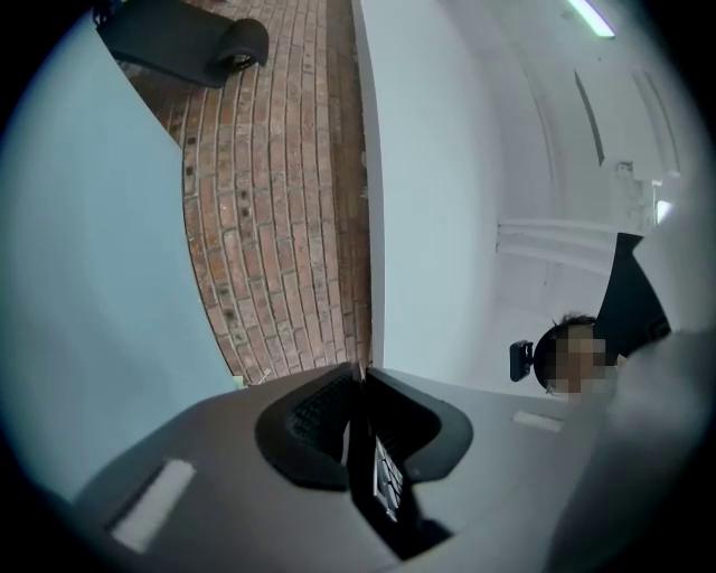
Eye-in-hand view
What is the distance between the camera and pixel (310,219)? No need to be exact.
about 60 centimeters
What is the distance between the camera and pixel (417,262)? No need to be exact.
about 74 centimeters
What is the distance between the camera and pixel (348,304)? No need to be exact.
about 78 centimeters
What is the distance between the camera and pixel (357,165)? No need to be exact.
about 63 centimeters
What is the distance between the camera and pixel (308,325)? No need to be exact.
about 70 centimeters
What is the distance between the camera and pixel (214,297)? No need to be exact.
about 49 centimeters
